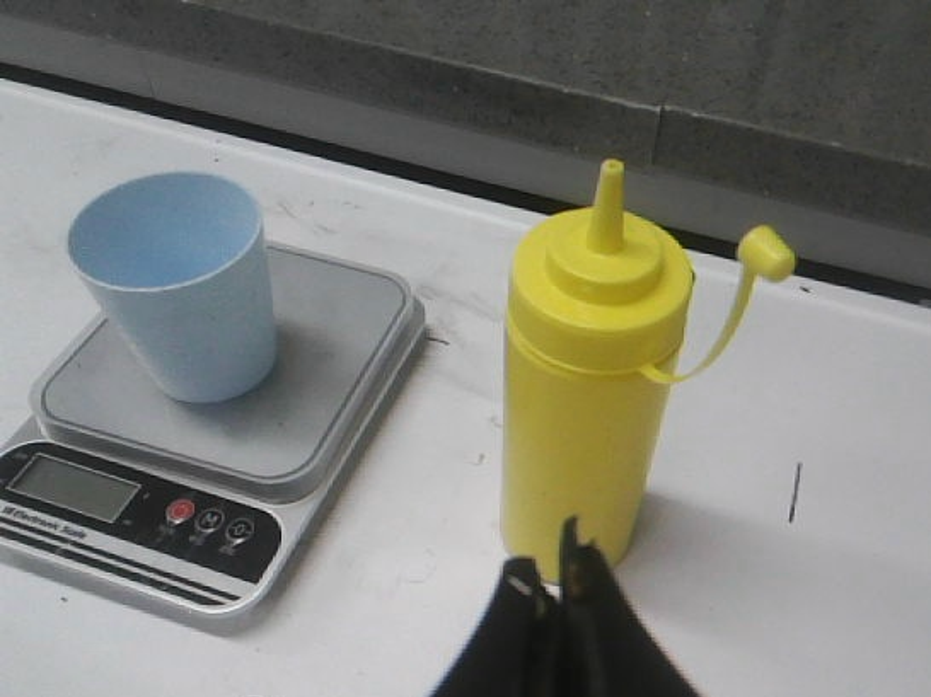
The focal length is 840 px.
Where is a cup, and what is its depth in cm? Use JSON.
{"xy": [167, 247], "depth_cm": 36.5}
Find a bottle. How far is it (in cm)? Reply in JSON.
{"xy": [601, 288], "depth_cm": 25.2}
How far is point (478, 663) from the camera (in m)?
0.084
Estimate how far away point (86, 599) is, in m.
0.357
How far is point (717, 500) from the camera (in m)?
0.412
